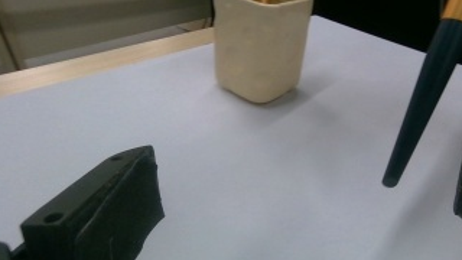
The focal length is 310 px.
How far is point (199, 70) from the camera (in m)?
0.398
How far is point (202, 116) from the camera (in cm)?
31.9
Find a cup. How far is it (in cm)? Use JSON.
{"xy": [259, 29], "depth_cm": 29.0}
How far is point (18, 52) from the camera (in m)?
1.192
